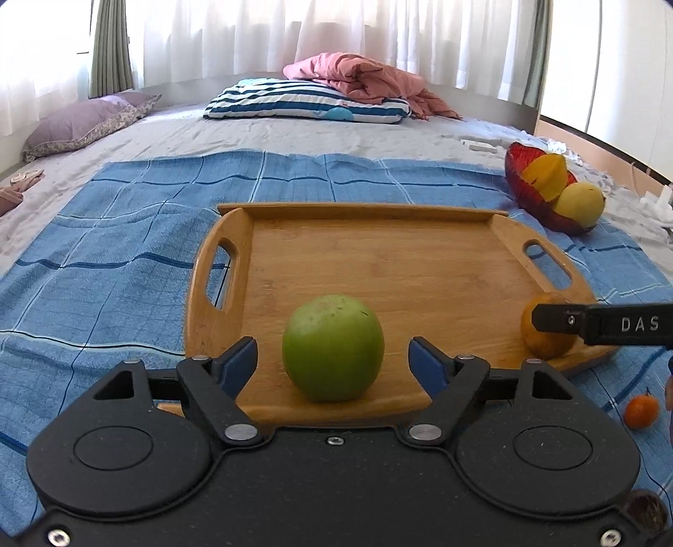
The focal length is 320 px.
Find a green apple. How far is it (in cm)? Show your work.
Location: (332, 338)
Endpoints: (282, 348), (383, 348)
Size in pixels = 383 − 282 = 101 px
True size ≈ 5.3 cm
Depth = focal length × true size ÷ size in pixels = 320 × 5.3 ÷ 101 = 16.8 cm
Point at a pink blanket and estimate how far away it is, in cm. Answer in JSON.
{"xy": [365, 80], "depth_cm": 92.1}
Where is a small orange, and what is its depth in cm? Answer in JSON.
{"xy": [545, 344], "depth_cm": 19.3}
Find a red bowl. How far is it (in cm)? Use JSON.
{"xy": [520, 156], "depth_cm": 49.2}
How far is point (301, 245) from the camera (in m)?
0.310
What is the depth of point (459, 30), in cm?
120.8
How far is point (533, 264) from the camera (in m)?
0.307
